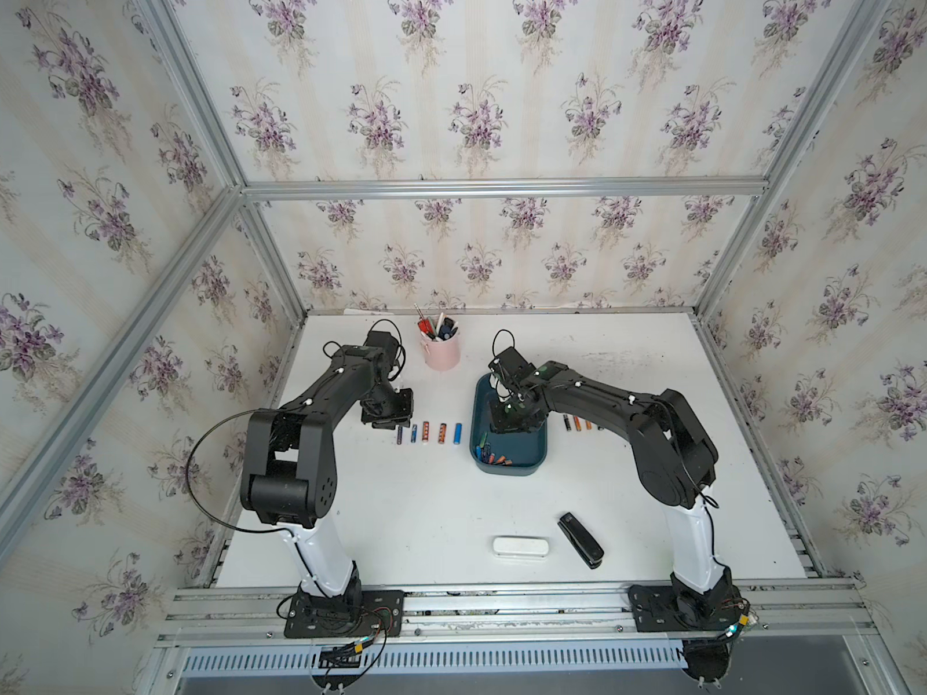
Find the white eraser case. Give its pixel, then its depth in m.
(500, 545), 0.798 m
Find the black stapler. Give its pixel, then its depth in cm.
(588, 548), 78.6 cm
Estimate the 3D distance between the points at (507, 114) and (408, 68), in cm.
21.0
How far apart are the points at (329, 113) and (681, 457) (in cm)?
90.2
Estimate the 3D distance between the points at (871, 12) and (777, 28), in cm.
13.4
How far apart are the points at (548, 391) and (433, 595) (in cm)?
44.2
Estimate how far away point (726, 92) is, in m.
0.848
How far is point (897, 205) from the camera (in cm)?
72.0
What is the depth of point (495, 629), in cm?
73.9
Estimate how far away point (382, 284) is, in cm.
118.8
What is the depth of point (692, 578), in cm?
63.6
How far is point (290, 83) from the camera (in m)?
0.815
